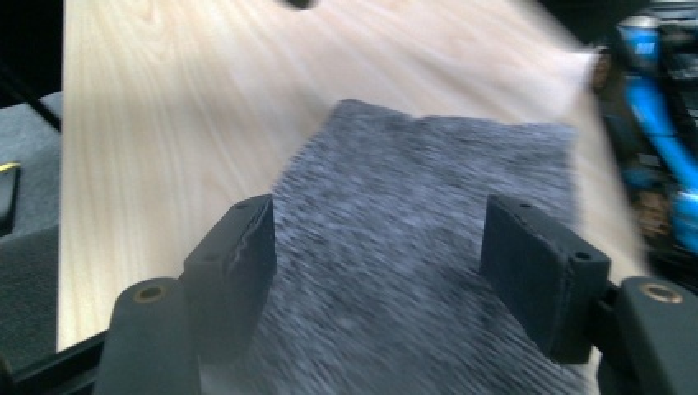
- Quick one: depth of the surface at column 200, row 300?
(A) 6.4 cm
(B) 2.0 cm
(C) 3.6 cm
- (A) 6.4 cm
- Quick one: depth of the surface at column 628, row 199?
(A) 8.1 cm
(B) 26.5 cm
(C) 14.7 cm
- (C) 14.7 cm
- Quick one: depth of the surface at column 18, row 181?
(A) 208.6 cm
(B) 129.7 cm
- (B) 129.7 cm
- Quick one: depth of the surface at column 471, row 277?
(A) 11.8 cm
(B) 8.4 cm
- (A) 11.8 cm
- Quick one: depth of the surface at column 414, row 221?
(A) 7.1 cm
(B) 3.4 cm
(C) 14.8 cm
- (C) 14.8 cm
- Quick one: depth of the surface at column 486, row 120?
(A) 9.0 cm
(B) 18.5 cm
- (B) 18.5 cm
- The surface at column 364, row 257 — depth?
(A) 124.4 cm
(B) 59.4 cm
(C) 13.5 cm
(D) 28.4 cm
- (C) 13.5 cm
